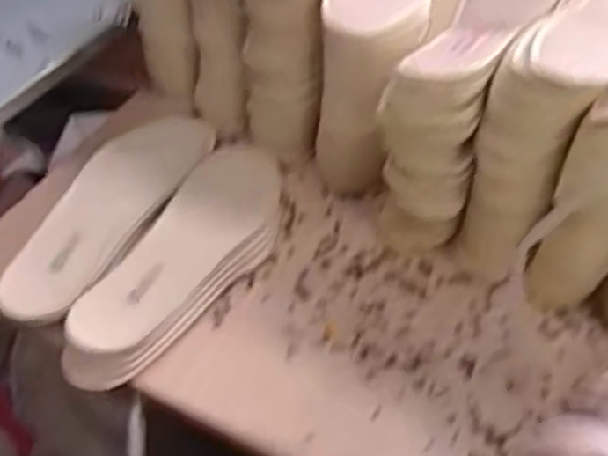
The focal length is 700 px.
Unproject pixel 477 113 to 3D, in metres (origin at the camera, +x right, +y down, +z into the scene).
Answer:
(0.124, -0.082, 0.502)

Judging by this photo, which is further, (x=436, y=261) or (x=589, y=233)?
(x=436, y=261)

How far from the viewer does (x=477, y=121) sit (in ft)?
1.664

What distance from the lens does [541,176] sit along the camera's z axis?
50.5cm

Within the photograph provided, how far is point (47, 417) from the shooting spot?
3.621 feet

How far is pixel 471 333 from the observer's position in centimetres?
58.3

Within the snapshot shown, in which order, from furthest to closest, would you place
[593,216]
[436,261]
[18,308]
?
[436,261] → [18,308] → [593,216]

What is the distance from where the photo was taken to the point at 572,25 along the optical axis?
50.0 cm

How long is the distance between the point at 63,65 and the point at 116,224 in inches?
6.13

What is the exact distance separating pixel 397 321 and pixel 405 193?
0.356ft

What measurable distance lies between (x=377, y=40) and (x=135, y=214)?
256 mm

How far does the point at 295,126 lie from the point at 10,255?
0.279m

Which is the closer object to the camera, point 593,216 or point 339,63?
point 593,216

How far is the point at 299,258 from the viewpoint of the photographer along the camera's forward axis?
627 millimetres

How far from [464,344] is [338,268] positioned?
12.6 centimetres

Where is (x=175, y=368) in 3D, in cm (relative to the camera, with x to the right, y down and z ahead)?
(-10.1, 11.0, 55.2)

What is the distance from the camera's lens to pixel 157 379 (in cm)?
54.2

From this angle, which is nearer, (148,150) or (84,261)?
(84,261)

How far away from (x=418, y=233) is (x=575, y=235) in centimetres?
14.4

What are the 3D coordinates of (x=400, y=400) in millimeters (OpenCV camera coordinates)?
(75, 133, 544)

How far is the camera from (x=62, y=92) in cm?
141.1

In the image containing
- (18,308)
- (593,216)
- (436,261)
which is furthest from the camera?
(436,261)

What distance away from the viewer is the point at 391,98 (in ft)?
1.648
